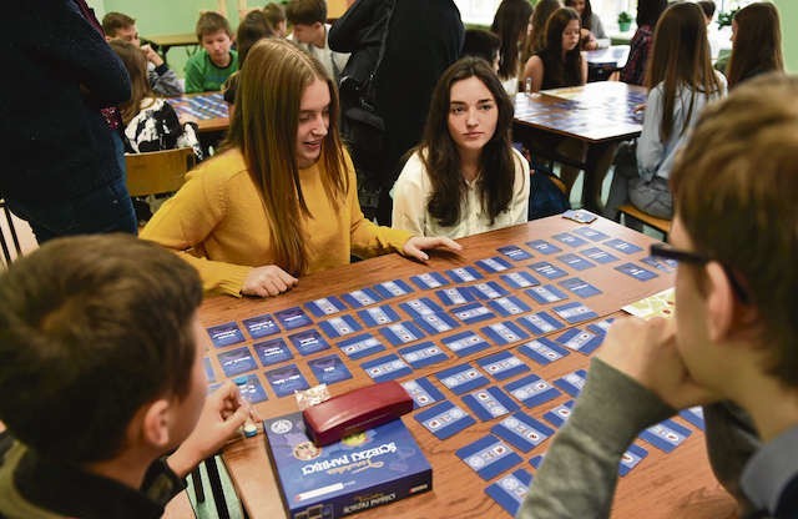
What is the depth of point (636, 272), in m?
1.964
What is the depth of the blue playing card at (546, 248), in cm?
215.6
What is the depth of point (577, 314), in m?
1.733
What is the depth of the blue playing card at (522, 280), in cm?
192.5
